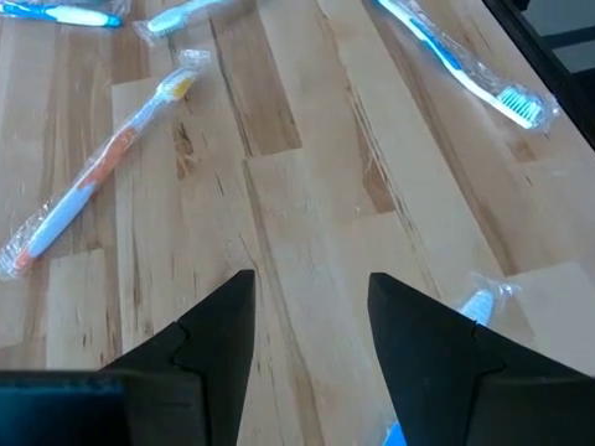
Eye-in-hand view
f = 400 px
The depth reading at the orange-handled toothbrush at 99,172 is 10.5 inches.
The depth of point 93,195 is 10.5 inches.
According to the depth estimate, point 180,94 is 11.8 inches from the camera.
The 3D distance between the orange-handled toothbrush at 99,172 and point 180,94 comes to 3.3 inches.
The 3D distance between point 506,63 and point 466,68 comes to 1.4 inches.
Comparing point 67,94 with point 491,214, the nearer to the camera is point 491,214.
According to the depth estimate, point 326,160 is 10.8 inches from the camera.
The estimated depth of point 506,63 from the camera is 12.1 inches.
